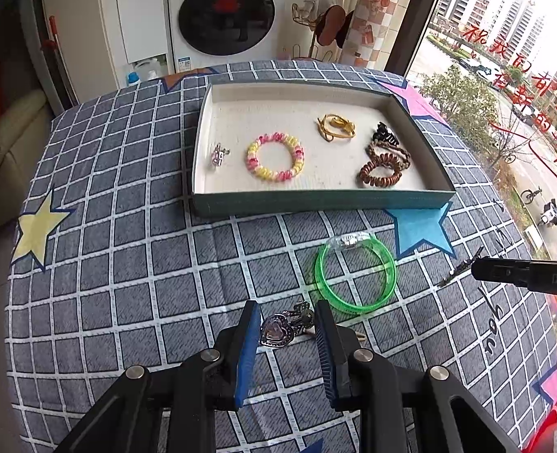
Can you tell me which is farther away, the tray seen at [325, 205] or the spot seen at [277, 332]?
the tray
how far is the spot seen at [277, 332] from the tray seen at [325, 205] in real life
Measure in inches.
5.9 in
Tell me the distance from the viewpoint to the point at [241, 291]. Measure in inches.
7.9 in
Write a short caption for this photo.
Robot gripper sorting hair ties and bracelets on a checked tablecloth
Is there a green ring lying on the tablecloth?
Yes, there is.
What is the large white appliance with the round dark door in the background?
It looks like a front-loading washing machine.
